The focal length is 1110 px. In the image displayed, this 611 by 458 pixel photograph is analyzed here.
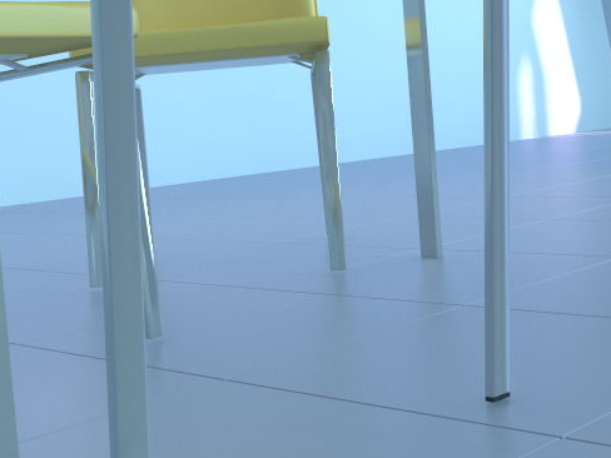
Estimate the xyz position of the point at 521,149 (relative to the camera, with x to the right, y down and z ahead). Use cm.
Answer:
(91, -34, 474)

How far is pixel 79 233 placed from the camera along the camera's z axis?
2.55 metres

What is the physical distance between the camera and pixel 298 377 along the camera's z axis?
103 centimetres

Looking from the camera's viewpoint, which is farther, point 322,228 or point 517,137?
point 517,137

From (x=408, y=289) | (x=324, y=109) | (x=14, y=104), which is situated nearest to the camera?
(x=408, y=289)

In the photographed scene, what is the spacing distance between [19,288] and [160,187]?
2.35 metres

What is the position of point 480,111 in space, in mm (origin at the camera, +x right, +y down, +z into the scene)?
(853, -574, 5451)

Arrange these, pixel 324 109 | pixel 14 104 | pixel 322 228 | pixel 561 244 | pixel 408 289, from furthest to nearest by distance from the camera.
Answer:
pixel 14 104 > pixel 322 228 > pixel 561 244 > pixel 324 109 > pixel 408 289

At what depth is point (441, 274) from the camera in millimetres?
1565

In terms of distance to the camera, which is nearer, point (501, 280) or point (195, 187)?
point (501, 280)

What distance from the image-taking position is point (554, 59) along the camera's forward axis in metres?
5.91

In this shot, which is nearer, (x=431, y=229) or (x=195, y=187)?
(x=431, y=229)

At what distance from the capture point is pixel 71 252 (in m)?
2.18

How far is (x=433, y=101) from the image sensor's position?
17.1 feet

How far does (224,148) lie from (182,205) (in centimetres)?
124

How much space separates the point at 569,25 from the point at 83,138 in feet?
16.0

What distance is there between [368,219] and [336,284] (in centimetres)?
84

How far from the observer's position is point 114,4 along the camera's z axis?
604 mm

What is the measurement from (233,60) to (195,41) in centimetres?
16

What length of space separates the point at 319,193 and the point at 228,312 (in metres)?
1.82

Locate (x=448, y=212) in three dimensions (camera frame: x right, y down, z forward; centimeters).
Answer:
(31, -4, 240)

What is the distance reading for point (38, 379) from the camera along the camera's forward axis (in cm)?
110

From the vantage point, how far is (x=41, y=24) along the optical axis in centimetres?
111
